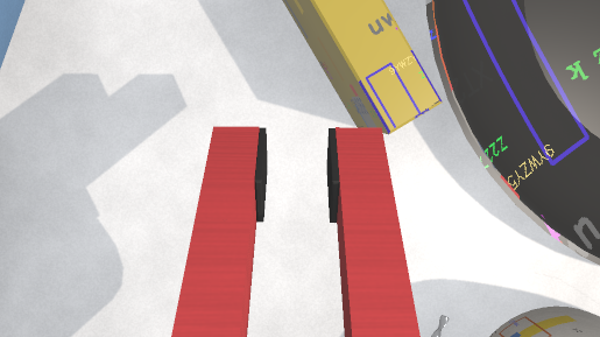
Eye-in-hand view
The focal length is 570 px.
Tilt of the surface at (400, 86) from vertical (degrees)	90
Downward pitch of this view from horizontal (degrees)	84
